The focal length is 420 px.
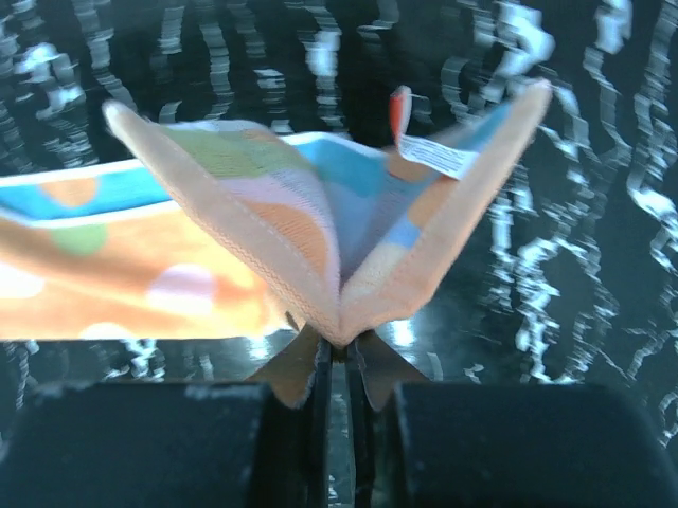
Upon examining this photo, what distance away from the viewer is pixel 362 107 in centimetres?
27.1

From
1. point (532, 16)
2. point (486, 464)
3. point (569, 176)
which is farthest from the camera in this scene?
point (569, 176)

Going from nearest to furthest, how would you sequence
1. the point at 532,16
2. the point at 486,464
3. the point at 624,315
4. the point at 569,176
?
the point at 486,464 → the point at 532,16 → the point at 569,176 → the point at 624,315

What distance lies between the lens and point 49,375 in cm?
34.1

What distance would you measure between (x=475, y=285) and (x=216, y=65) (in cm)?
23.2

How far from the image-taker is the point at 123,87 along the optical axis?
277 mm

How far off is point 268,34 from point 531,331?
0.276 m

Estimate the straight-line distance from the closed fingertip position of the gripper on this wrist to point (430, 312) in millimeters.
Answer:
172

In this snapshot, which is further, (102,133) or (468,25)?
(102,133)

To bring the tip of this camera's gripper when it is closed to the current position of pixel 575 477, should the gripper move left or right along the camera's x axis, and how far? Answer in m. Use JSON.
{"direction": "right", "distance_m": 0.019}

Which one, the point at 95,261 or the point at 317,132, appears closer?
the point at 317,132

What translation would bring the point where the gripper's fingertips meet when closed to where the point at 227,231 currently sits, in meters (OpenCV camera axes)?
(-0.041, -0.029, 0.004)

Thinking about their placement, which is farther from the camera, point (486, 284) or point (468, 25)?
point (486, 284)

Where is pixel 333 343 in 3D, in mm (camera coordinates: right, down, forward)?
(-3, 25, 121)

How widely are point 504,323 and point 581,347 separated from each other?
61 mm

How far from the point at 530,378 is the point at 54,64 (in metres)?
0.406

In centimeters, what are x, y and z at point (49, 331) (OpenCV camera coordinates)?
(-22.7, 5.7, 31.7)

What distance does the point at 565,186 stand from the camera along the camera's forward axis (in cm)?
27.7

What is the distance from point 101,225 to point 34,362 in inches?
5.59

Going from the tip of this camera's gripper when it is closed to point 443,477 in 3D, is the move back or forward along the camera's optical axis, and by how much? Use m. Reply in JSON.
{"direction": "back", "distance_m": 0.115}

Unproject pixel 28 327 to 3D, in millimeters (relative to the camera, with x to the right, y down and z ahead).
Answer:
(-244, 53, 317)

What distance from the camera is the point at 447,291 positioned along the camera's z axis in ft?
0.989

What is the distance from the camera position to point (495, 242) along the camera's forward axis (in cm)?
29.0

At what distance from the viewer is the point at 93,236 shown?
0.978 feet

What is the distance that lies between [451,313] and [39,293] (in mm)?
308

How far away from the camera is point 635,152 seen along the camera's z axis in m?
0.269

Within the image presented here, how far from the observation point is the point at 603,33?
0.825ft
